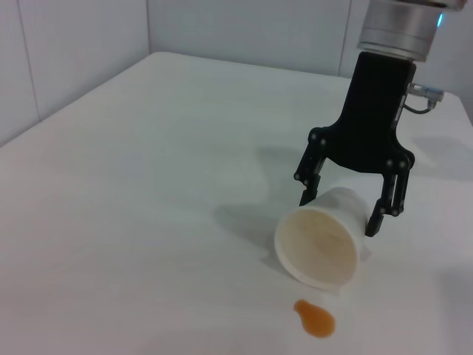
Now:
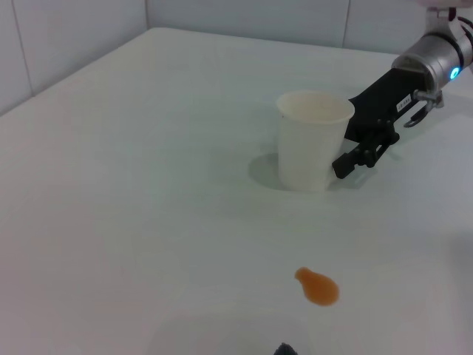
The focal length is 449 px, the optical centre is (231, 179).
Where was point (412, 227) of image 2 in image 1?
[404, 260]
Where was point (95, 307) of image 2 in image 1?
[104, 336]
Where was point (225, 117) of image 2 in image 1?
[226, 145]
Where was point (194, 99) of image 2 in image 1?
[195, 126]
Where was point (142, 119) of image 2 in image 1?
[146, 146]
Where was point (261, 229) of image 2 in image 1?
[261, 260]
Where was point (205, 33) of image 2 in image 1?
[205, 58]
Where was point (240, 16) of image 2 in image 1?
[240, 43]
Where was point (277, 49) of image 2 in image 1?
[275, 76]
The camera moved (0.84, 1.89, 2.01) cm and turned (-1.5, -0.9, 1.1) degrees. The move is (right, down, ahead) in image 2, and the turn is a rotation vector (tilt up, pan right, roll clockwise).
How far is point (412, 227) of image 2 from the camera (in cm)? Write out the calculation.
Same point in image 1: (404, 260)
Lens distortion: small
Corrected for the turn = (404, 260) rotated by (1.5, 0.9, -1.1) degrees = (413, 245)
Shift in y = 245 - 227 = 18 px
Pixels from centre = 245 - 179 = 66 px
Depth = (focal length * move down - pixels from centre * move ahead) / shift = (449 * 1.89 - 66 * 2.01) / 18 = (848.61 - 132.66) / 18 = 715.95 / 18 = 39.8 cm
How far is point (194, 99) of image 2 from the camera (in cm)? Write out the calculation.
Same point in image 1: (195, 126)
Lens distortion: small
Corrected for the turn = (195, 126) rotated by (1.5, 0.9, -1.1) degrees = (201, 115)
Shift in y = 115 - 99 = 16 px
Pixels from centre = 115 - 179 = -64 px
Depth = (focal length * move down - pixels from centre * move ahead) / shift = (449 * 1.89 - (-64) * 2.01) / 16 = (848.61 - (-128.64)) / 16 = 977.25 / 16 = 61.1 cm
